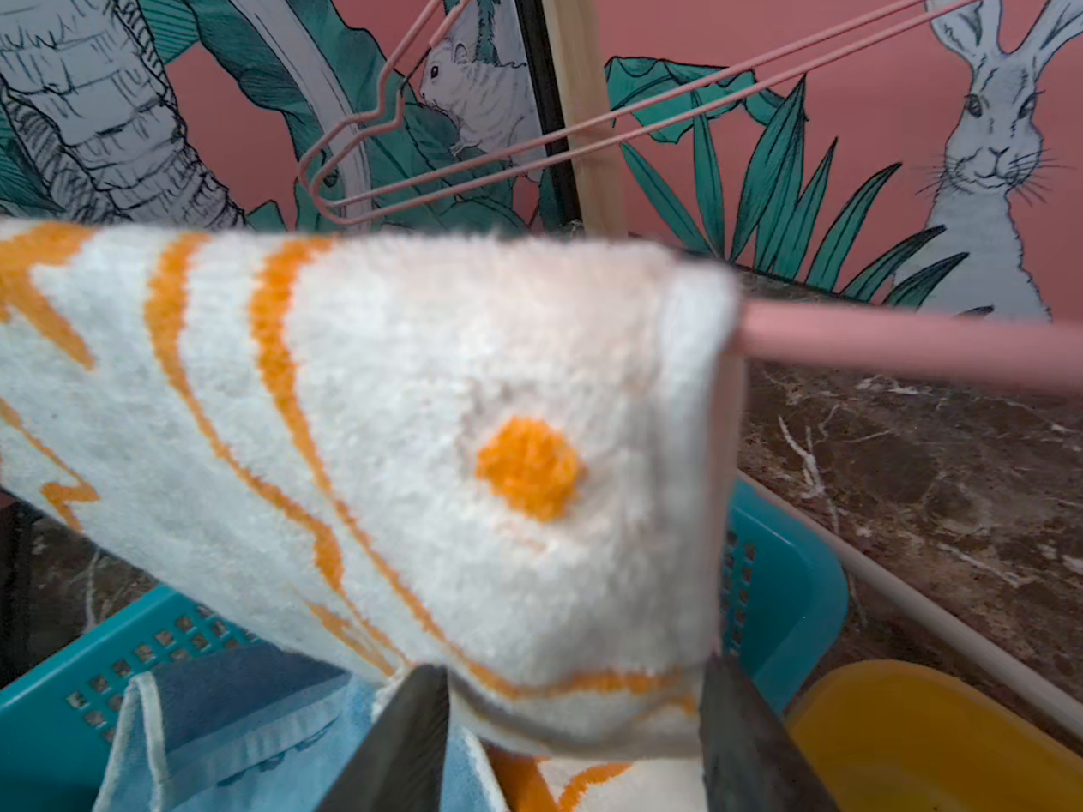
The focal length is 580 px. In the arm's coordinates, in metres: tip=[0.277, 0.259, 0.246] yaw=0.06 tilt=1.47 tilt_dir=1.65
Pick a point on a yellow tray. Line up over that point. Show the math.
Yellow tray: pixel (953, 784)
Going straight down, the gripper lands at: (569, 690)
Offset right in the image ≈ 0.133 m
Offset up in the image ≈ 0.067 m, ignoring height (the point only appears below the landing spot because of the viewpoint)
Image right, in the arm's axes = (cos(yaw), sin(yaw)) = (cos(0.06), sin(0.06)) = (0.998, 0.060)
Image up, in the arm's axes = (-sin(yaw), cos(yaw)) = (-0.060, 0.998)
Move = offset right × image right + offset up × image up = 0.133 × (0.998, 0.060) + 0.067 × (-0.060, 0.998) = (0.129, 0.075) m
Target = tip + move = (0.277, 0.259) + (0.129, 0.075) = (0.406, 0.334) m
Length of the move = √(0.129² + 0.075²) = 0.149 m
Lined up before moving (within 0.02 m)? 0.149 ≥ 0.02, so no
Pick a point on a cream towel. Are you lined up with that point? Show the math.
Cream towel: pixel (398, 442)
Going straight down, the gripper lands at: (569, 690)
Offset right in the image ≈ -0.015 m
Offset up in the image ≈ 0.005 m
Image right, in the arm's axes = (cos(yaw), sin(yaw)) = (cos(0.06), sin(0.06)) = (0.998, 0.060)
Image up, in the arm's axes = (-sin(yaw), cos(yaw)) = (-0.060, 0.998)
Move = offset right × image right + offset up × image up = -0.015 × (0.998, 0.060) + 0.005 × (-0.060, 0.998) = (-0.015, 0.004) m
Target = tip + move = (0.277, 0.259) + (-0.015, 0.004) = (0.262, 0.263) m
Length of the move = √((-0.015)² + 0.004²) = 0.016 m
Lined up (within 0.02 m)? 0.016 < 0.02, so yes
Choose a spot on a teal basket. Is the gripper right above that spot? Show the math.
Teal basket: pixel (3, 795)
Going straight down, the gripper lands at: (569, 690)
Offset right in the image ≈ -0.290 m
Offset up in the image ≈ 0.066 m, ignoring height (the point only appears below the landing spot because of the viewpoint)
Image right, in the arm's axes = (cos(yaw), sin(yaw)) = (cos(0.06), sin(0.06)) = (0.998, 0.060)
Image up, in the arm's axes = (-sin(yaw), cos(yaw)) = (-0.060, 0.998)
Move = offset right × image right + offset up × image up = -0.290 × (0.998, 0.060) + 0.066 × (-0.060, 0.998) = (-0.293, 0.048) m
Target = tip + move = (0.277, 0.259) + (-0.293, 0.048) = (-0.016, 0.307) m
Length of the move = √((-0.293)² + 0.048²) = 0.297 m
Lined up (within 0.02 m)? 0.297 ≥ 0.02, so no
